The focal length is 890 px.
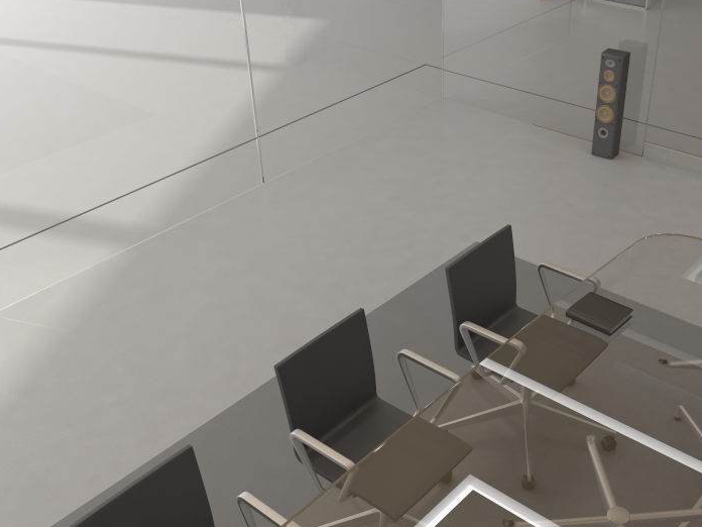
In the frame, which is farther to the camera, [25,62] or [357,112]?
[357,112]

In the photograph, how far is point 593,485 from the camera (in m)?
2.51

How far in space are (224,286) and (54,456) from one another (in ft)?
4.44

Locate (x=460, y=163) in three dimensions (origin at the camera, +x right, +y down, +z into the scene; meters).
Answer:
(0.73, -0.67, 5.94)

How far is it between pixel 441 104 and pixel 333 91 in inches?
45.1

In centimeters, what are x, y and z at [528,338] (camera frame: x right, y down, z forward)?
(62, 26, 310)

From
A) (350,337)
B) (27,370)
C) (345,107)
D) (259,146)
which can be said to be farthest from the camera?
(345,107)

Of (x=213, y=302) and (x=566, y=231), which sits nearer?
(x=213, y=302)

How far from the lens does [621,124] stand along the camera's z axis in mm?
5826

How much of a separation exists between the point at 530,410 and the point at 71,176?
2.98 meters

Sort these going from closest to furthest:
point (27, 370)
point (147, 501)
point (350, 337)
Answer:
point (147, 501)
point (350, 337)
point (27, 370)

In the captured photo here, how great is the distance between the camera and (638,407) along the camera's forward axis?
277 cm

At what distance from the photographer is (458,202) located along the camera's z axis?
5482 mm

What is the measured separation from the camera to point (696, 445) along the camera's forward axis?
261 centimetres

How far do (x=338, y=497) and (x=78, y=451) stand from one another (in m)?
1.69

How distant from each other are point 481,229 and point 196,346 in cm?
181

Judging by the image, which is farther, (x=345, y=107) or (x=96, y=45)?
(x=345, y=107)

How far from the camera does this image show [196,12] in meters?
5.00

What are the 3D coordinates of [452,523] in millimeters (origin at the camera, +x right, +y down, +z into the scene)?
(276, 707, 2423)

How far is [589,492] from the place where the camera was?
2.48 m

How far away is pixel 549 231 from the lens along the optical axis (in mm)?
5128

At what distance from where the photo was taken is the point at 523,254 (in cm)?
493

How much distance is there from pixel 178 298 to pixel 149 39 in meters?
1.39
